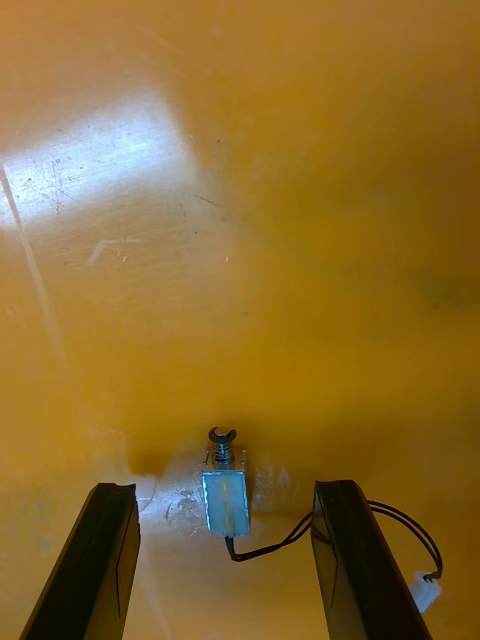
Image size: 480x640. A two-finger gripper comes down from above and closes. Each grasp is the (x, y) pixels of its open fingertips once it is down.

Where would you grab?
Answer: [[174, 511], [298, 474]]

